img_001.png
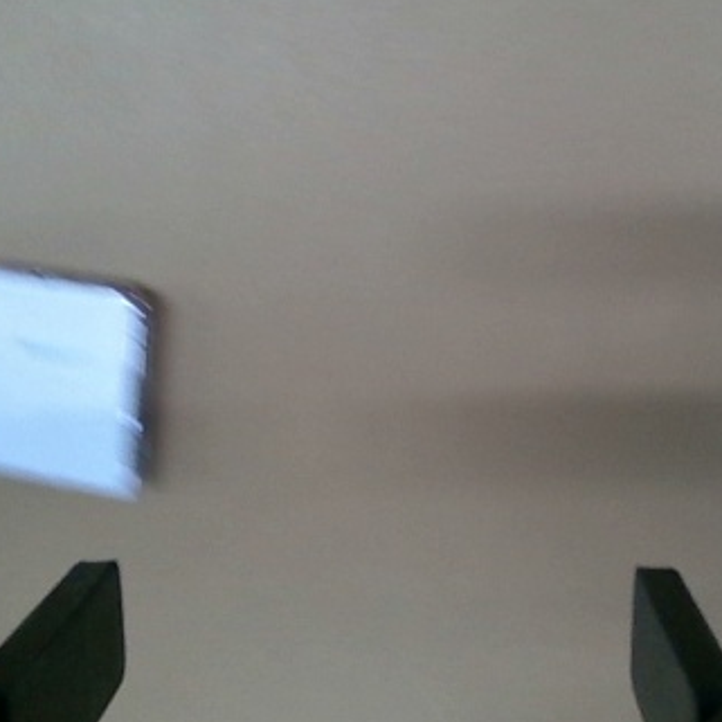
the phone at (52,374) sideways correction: 145 millimeters to the left
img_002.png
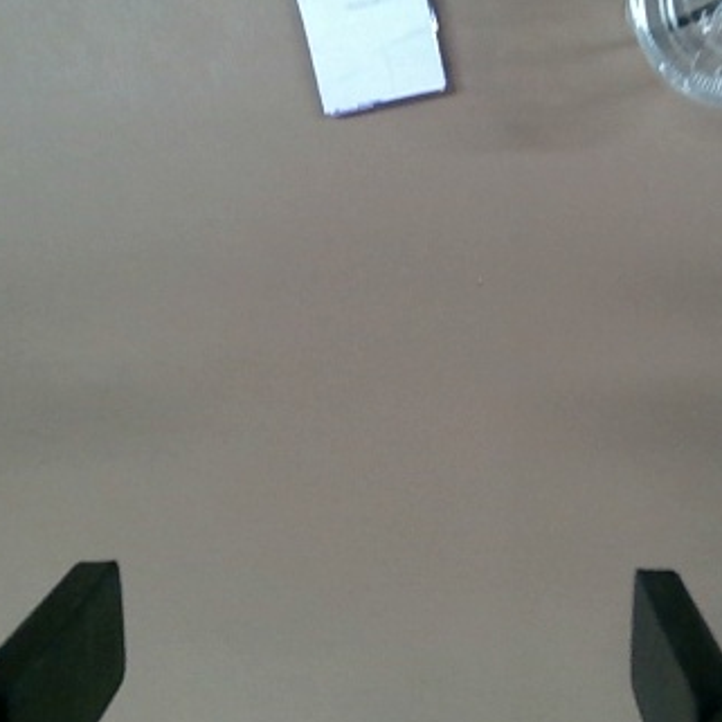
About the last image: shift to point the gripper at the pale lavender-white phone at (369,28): 29 millimeters to the left, 162 millimeters up
